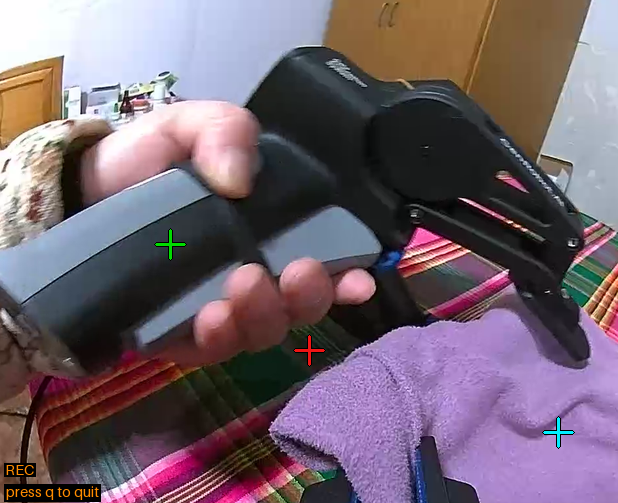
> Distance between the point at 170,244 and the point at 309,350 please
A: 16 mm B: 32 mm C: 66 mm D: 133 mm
D: 133 mm
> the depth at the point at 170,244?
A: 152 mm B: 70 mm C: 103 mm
C: 103 mm
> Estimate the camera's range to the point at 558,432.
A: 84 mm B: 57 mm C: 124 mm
C: 124 mm
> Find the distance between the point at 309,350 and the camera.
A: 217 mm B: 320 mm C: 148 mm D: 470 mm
A: 217 mm
